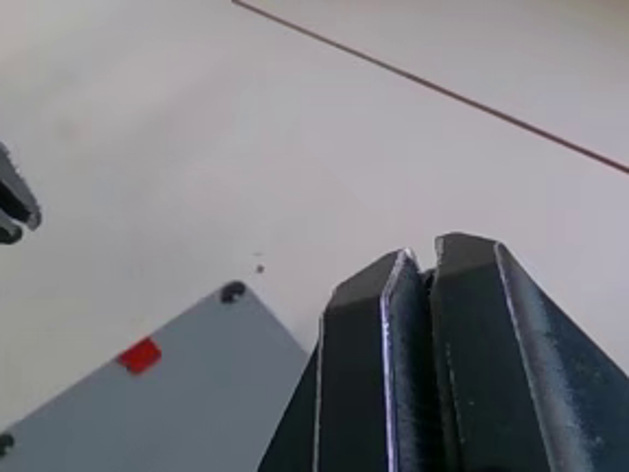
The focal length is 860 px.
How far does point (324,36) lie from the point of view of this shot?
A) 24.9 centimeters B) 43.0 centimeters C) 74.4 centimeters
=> B)
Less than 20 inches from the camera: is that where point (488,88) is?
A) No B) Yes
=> B)
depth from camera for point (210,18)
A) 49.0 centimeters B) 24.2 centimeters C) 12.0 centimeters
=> A)
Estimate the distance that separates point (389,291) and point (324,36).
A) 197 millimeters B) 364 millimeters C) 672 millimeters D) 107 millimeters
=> B)
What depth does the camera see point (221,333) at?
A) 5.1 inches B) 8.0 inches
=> B)
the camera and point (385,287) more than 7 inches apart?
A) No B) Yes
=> A)
